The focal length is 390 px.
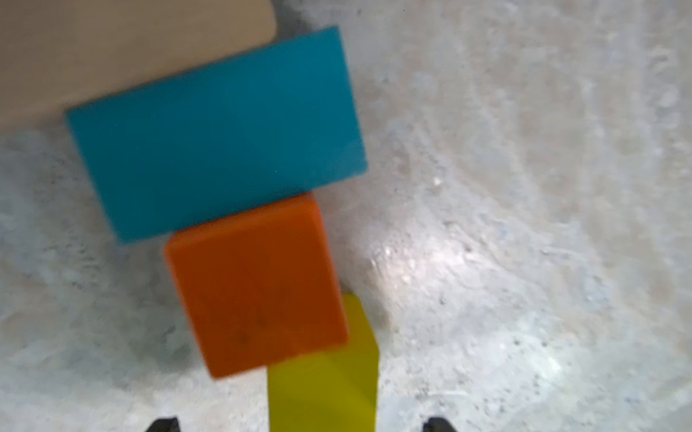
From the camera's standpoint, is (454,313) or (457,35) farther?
(454,313)

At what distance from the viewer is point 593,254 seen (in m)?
0.12

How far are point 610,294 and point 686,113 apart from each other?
4.8 cm

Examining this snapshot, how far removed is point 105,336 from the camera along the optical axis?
100 mm

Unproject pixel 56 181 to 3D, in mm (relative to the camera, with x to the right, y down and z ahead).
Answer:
(-70, -8, 87)

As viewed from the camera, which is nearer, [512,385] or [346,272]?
[346,272]

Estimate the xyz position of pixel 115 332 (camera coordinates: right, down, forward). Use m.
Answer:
(-0.063, 0.030, 0.100)

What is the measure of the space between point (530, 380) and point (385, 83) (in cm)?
9.6

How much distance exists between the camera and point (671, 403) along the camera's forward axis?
0.461ft

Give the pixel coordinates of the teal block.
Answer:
[222,130]

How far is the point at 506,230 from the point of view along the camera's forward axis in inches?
4.41

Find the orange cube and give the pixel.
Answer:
(256,281)

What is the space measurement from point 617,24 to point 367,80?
0.196 ft

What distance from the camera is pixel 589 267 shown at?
120mm

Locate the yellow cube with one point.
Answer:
[322, 390]

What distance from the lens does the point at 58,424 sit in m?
0.10

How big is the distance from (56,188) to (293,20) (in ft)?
0.22

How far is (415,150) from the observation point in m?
0.10

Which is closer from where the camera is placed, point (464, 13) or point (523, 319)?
point (464, 13)

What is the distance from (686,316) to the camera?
0.13 m
